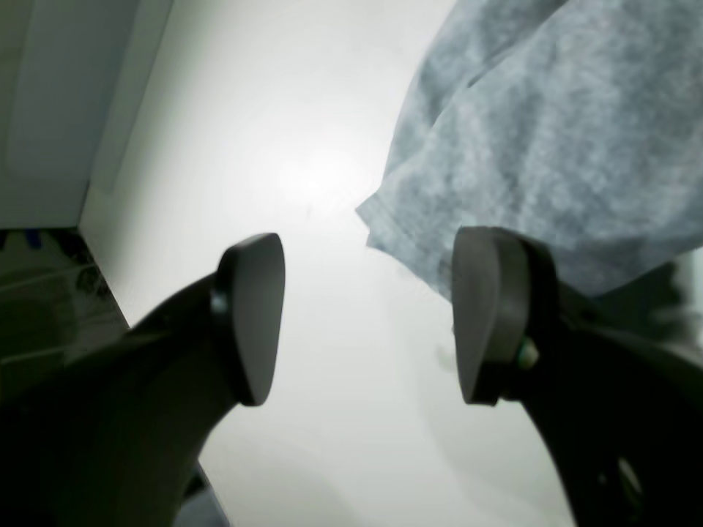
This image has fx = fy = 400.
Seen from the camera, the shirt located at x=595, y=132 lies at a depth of 15.4 centimetres.
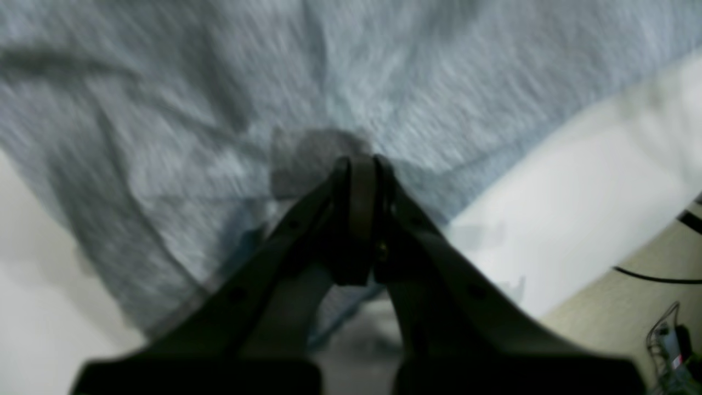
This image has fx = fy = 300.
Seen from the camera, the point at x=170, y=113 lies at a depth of 10.7 centimetres.
